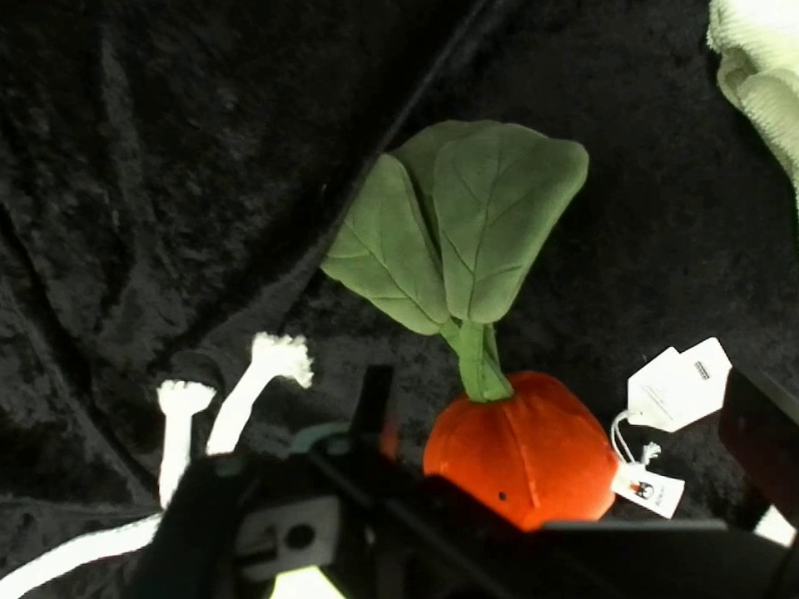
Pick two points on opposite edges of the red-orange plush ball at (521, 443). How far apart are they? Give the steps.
Real size: about 7.8 cm
Endpoints: (451, 404), (614, 496)
Apparent size = sqrt((614 - 451)^2 + (496 - 404)^2) = 187 px
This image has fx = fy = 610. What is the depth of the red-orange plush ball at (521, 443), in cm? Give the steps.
Distance = focal length * real size / apparent size = 610 * 7.8 / 187 = 25.4 cm
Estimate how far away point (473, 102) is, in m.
0.273
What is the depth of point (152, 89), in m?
0.285
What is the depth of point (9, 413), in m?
0.330
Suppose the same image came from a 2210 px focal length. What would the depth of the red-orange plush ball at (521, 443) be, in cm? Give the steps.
Distance = focal length * real size / apparent size = 2210 * 7.8 / 187 = 92.2 cm
